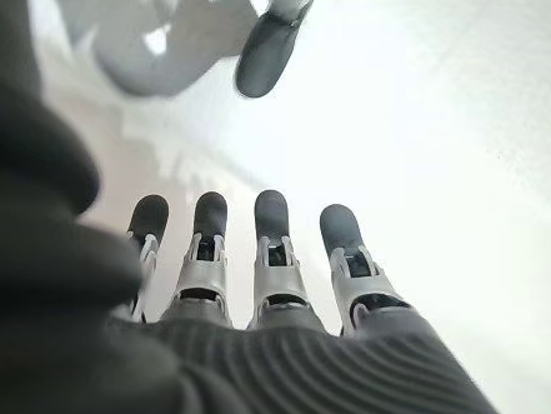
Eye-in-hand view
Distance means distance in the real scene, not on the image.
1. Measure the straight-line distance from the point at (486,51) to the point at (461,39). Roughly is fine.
4 centimetres
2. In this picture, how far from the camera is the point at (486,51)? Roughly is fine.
59 centimetres
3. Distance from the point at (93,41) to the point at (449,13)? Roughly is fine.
51 centimetres
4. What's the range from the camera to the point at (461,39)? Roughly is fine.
59 centimetres
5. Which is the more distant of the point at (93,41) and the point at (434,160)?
the point at (434,160)
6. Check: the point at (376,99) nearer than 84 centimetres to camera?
yes
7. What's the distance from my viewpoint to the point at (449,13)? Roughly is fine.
58 centimetres
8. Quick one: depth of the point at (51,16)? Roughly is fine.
51 centimetres
